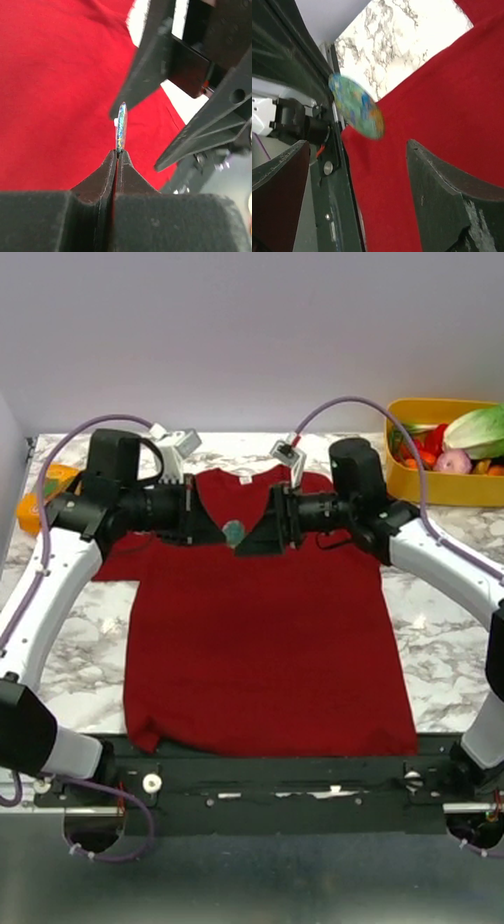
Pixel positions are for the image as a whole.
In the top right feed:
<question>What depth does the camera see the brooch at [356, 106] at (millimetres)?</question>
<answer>127 mm</answer>
